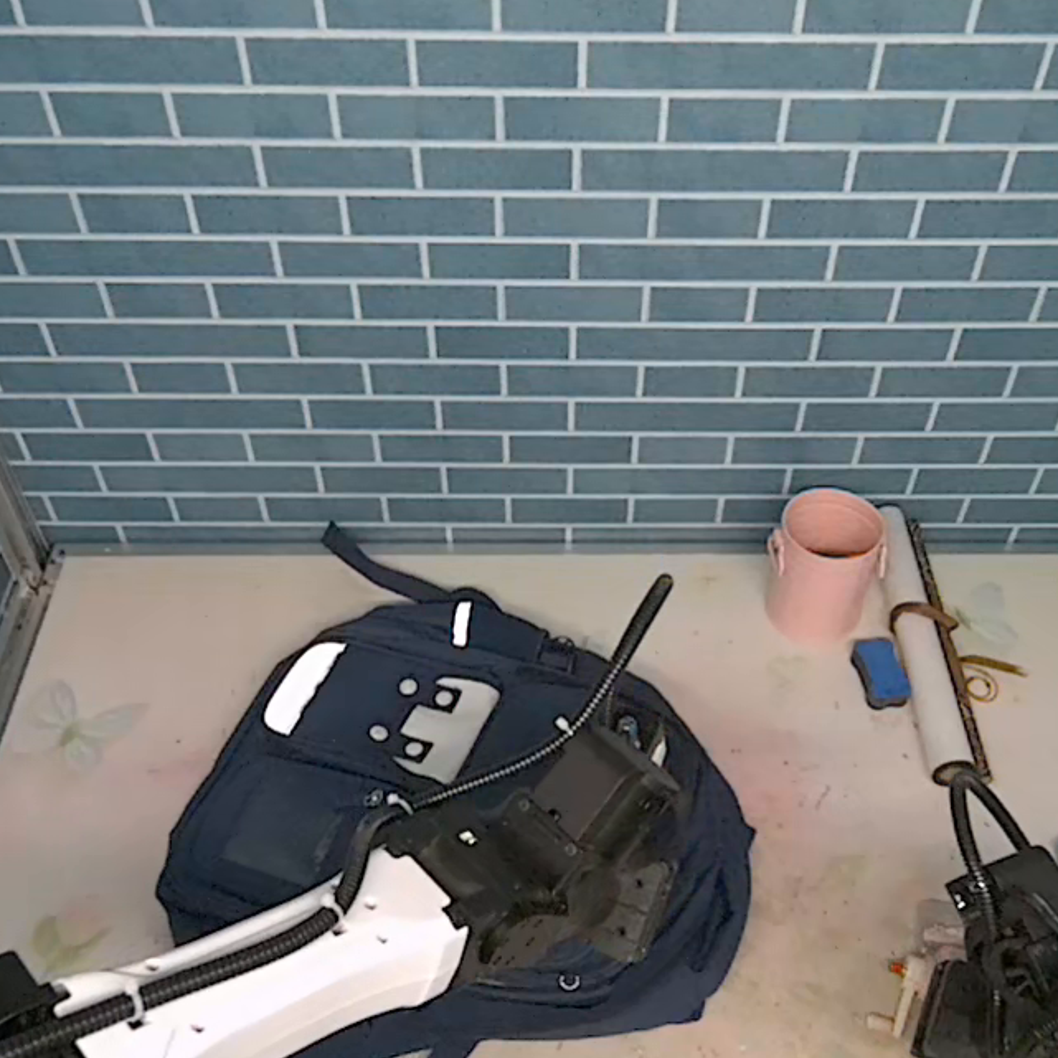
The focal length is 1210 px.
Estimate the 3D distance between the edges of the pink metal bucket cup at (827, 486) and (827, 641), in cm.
14.8
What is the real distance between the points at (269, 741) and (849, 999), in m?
0.515
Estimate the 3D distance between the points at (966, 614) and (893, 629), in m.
0.084
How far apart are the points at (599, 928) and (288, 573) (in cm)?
61.2
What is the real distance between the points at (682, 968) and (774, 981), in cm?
10.5
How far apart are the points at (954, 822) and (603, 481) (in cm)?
60.0
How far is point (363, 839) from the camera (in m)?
0.581
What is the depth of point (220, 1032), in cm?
48.3
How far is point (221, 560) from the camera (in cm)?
126.3
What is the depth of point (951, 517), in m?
1.254
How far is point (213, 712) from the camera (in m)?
1.091
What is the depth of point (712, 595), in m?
1.211
